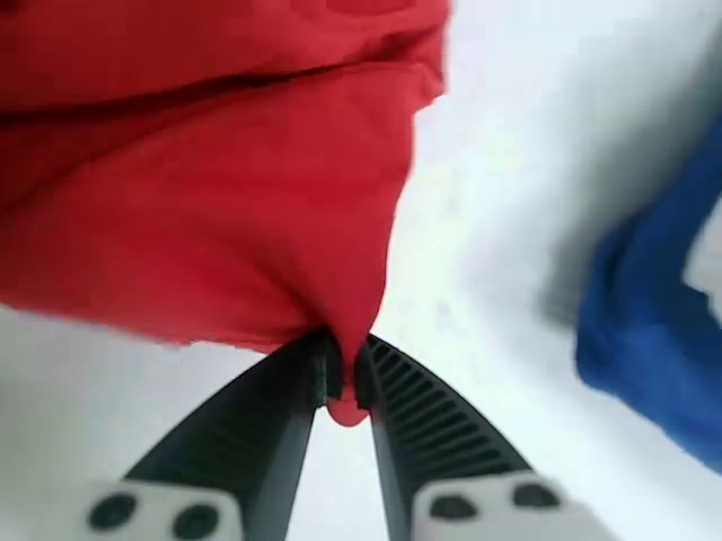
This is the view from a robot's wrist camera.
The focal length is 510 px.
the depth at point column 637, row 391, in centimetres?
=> Estimated at 15.1 cm.
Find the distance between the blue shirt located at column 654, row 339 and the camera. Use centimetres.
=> Its depth is about 14.2 cm.
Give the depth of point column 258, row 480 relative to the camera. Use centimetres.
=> Looks like 8.2 cm.
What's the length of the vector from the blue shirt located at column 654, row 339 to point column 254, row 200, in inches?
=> That's roughly 4.7 in.
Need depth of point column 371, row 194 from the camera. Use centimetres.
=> Roughly 15.0 cm.
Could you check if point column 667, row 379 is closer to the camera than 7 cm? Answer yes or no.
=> no
